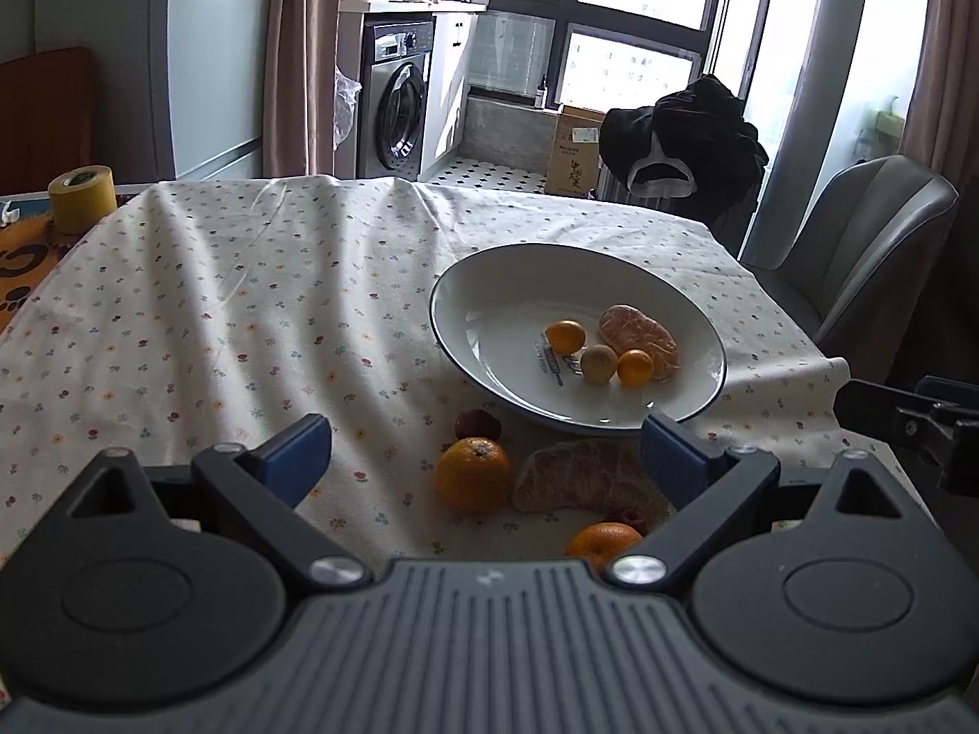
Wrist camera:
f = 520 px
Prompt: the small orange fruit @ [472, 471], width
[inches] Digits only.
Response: 1.5

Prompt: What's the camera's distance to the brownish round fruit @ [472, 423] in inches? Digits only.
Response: 10.9

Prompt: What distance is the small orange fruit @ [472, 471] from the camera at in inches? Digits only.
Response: 9.5

